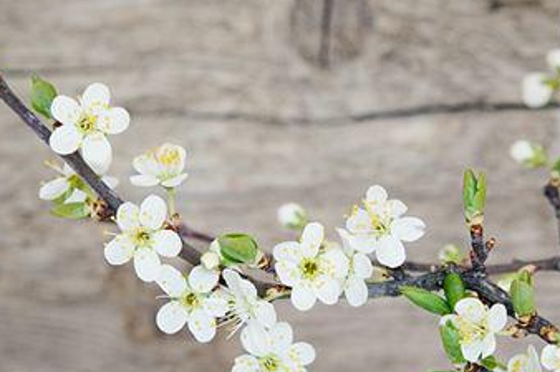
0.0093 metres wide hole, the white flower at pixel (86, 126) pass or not No
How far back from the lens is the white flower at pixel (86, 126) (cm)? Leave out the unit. 41.2
